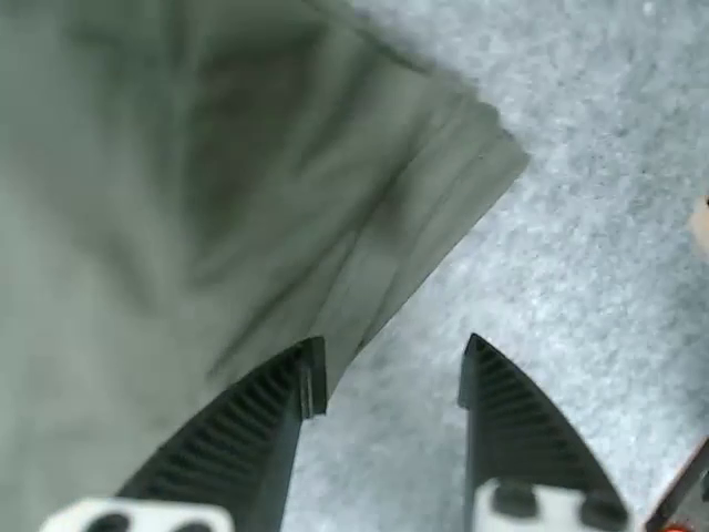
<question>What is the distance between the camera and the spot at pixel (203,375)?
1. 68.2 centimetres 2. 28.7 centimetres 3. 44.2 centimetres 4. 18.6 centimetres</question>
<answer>4</answer>
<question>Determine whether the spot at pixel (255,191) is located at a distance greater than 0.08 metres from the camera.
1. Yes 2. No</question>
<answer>1</answer>
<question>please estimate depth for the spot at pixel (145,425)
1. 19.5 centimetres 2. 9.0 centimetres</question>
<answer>1</answer>
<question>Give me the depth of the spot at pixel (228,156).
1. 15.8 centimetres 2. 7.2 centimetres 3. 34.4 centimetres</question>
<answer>1</answer>
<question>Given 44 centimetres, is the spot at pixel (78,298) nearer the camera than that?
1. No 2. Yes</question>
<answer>2</answer>
